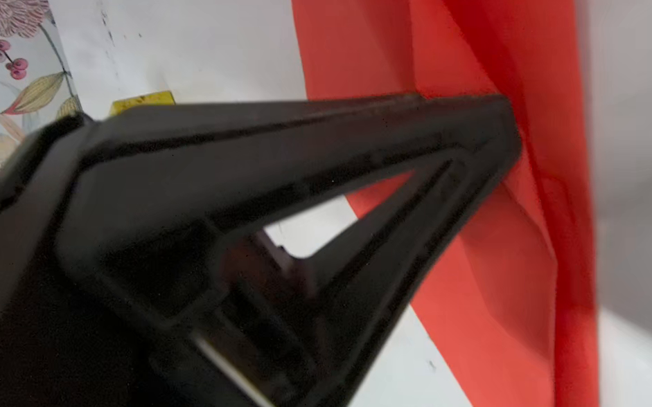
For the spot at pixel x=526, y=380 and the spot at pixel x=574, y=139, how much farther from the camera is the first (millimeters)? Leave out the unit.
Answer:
31
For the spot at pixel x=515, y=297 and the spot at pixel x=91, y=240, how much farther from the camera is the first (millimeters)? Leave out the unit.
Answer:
40
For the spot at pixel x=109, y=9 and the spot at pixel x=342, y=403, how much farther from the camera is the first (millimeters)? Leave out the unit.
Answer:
229
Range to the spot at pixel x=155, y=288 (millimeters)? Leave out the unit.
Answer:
77
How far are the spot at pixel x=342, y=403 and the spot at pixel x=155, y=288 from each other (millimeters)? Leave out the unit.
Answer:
45
